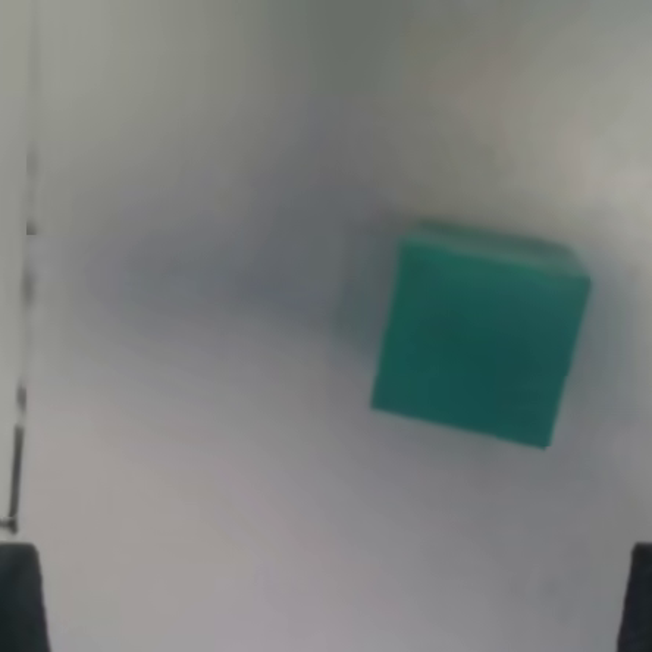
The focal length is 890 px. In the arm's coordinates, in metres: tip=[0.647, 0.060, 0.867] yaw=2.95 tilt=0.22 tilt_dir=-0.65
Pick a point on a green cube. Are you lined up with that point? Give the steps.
Green cube: at (480, 335)
Spot straight below the gripper: (399, 386)
Offset right in the image: about 0.017 m
Offset up in the image: about 0.013 m
Image right, in the arm's axes = (cos(yaw), sin(yaw)) = (cos(2.95), sin(2.95)) = (-0.982, 0.190)
Image up, in the arm's axes = (-sin(yaw), cos(yaw)) = (-0.190, -0.982)
Move = offset right * image right + offset up * image up = 0.017 * (-0.982, 0.190) + 0.013 * (-0.190, -0.982) = (-0.019, -0.010) m
Goal = tip + move = (0.647, 0.060) + (-0.019, -0.010) = (0.628, 0.050) m
Length of the move = sqrt((-0.019)^2 + (-0.010)^2) = 0.021 m
Lined up (within 0.02 m)? 0.021 >= 0.02, so no
